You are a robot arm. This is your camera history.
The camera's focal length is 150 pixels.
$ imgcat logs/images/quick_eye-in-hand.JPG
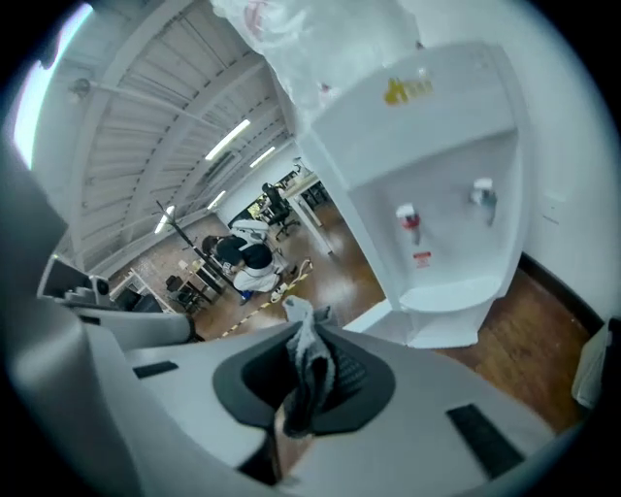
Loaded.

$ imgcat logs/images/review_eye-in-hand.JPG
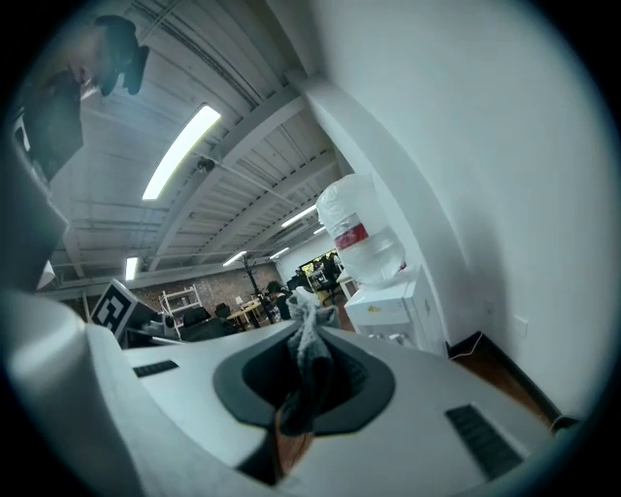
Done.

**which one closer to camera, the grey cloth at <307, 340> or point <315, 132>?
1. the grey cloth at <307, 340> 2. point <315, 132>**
1

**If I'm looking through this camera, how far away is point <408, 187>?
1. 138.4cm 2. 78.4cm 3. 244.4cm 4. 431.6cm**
2

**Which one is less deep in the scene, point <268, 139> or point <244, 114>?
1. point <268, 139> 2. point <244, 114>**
2

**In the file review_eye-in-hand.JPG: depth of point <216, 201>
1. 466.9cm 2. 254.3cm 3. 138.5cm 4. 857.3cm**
2

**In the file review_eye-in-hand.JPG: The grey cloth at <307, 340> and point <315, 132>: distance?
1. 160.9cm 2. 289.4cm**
2

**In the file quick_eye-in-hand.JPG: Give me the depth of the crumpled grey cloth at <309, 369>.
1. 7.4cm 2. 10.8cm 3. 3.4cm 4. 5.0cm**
1

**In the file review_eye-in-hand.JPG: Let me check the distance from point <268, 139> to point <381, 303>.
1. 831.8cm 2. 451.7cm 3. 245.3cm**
3

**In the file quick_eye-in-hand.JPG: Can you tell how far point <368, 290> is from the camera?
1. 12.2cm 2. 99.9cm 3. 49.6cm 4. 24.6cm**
2

